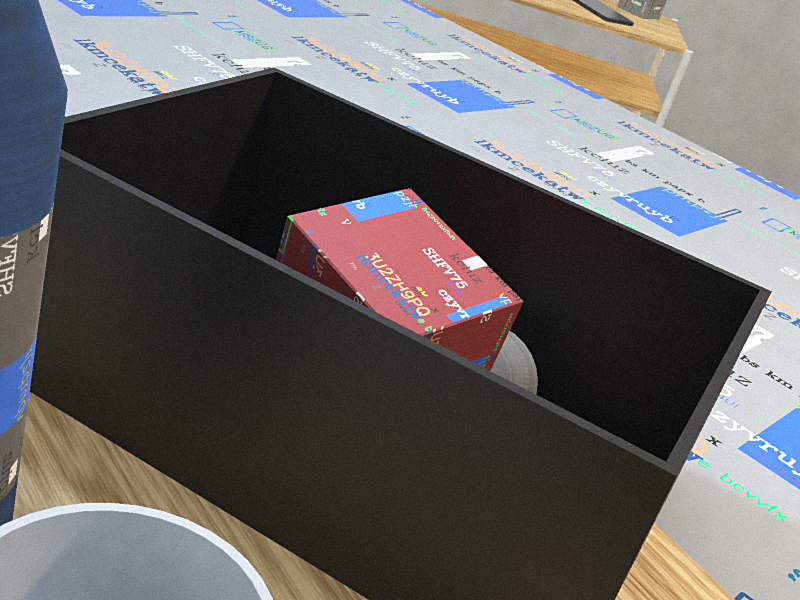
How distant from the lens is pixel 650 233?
0.891 metres

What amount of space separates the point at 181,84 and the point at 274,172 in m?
0.309

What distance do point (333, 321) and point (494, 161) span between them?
570 millimetres

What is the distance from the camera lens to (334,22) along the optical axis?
3.931ft

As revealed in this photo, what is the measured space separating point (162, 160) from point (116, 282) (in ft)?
0.390

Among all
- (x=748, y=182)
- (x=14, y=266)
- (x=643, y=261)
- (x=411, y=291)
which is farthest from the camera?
(x=748, y=182)

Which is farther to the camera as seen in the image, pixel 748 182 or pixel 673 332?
pixel 748 182

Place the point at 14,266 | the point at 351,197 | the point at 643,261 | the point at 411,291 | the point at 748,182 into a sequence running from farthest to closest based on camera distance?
the point at 748,182 → the point at 351,197 → the point at 643,261 → the point at 411,291 → the point at 14,266

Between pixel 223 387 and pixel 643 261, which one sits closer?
pixel 223 387

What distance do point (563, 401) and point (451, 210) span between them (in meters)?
0.123

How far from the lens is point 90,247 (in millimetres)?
441

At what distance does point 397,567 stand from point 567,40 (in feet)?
11.326

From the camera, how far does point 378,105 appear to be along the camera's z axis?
986mm

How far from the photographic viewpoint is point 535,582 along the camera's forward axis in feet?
1.284

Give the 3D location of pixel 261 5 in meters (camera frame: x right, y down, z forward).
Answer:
(-0.154, -0.328, 1.176)

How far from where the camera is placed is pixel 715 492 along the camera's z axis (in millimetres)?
574

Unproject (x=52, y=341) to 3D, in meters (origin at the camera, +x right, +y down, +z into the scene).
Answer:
(-0.155, 0.019, 0.470)

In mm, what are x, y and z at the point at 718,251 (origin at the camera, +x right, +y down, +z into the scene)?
(271, -41, 898)

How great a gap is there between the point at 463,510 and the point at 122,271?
0.561 ft

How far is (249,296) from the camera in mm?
410

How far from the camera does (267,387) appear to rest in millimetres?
421

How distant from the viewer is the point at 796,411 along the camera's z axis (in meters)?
0.683
